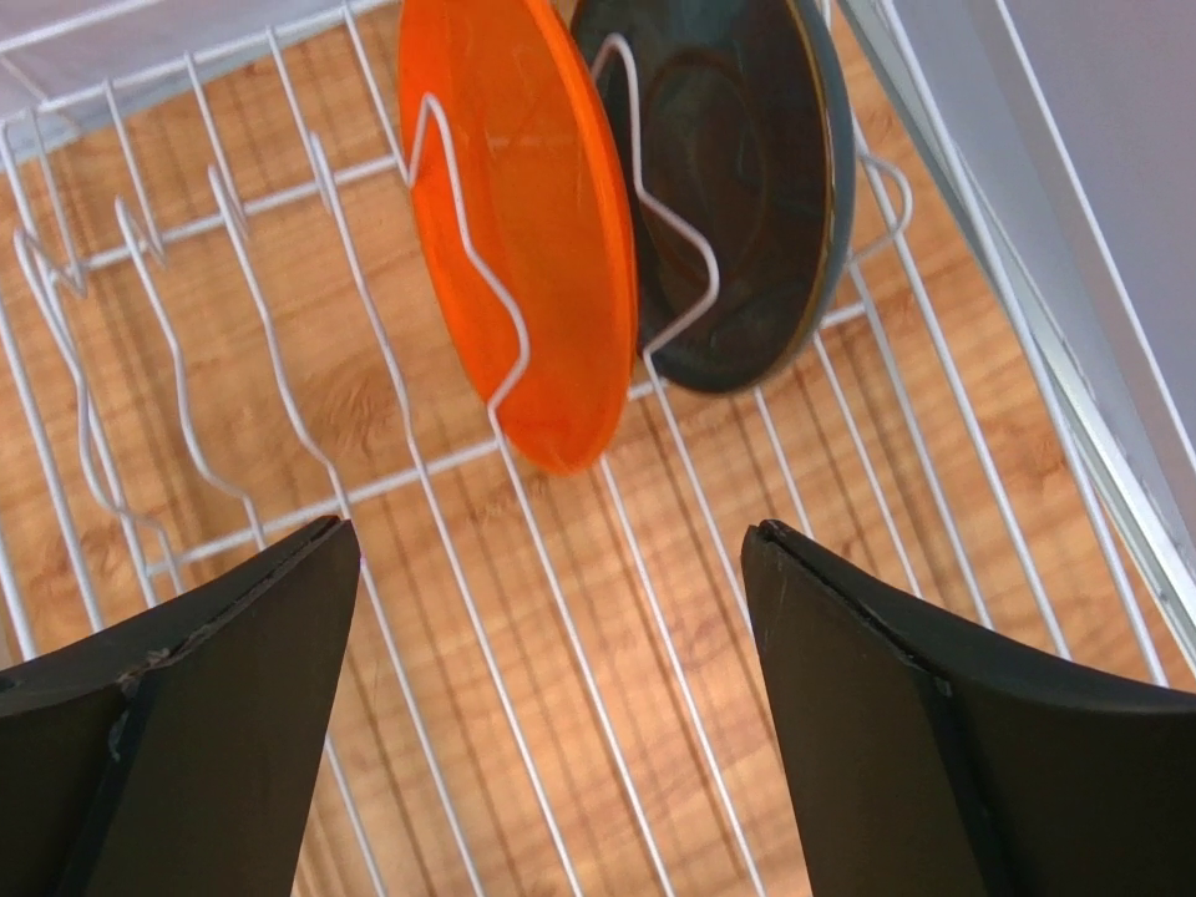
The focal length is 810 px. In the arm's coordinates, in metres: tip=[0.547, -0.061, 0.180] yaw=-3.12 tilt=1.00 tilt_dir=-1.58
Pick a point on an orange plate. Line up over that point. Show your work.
Orange plate: at (492, 57)
Spot straight below the gripper: (531, 540)
Offset right in the image ≈ -0.010 m
Offset up in the image ≈ 0.117 m
Image right, in the arm's axes = (cos(yaw), sin(yaw)) = (cos(-3.12), sin(-3.12)) = (-1.000, -0.022)
Image up, in the arm's axes = (-sin(yaw), cos(yaw)) = (0.022, -1.000)
Move = offset right × image right + offset up × image up = -0.010 × (-1.000, -0.022) + 0.117 × (0.022, -1.000) = (0.013, -0.117) m
Target = tip + move = (0.547, -0.061) + (0.013, -0.117) = (0.560, -0.178) m
Distance to move = √(0.013² + (-0.117)²) = 0.118 m
Lined up before moving (within 0.02 m)? 0.118 ≥ 0.02, so no
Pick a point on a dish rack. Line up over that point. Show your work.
Dish rack: at (199, 384)
Spot straight below the gripper: (531, 540)
Offset right in the image ≈ -0.125 m
Offset up in the image ≈ 0.059 m
Image right, in the arm's axes = (cos(yaw), sin(yaw)) = (cos(-3.12), sin(-3.12)) = (-1.000, -0.022)
Image up, in the arm's axes = (-sin(yaw), cos(yaw)) = (0.022, -1.000)
Move = offset right × image right + offset up × image up = -0.125 × (-1.000, -0.022) + 0.059 × (0.022, -1.000) = (0.126, -0.056) m
Target = tip + move = (0.547, -0.061) + (0.126, -0.056) = (0.673, -0.117) m
Distance to move = √(0.126² + (-0.056)²) = 0.138 m
Lined up before moving (within 0.02 m)? 0.138 ≥ 0.02, so no
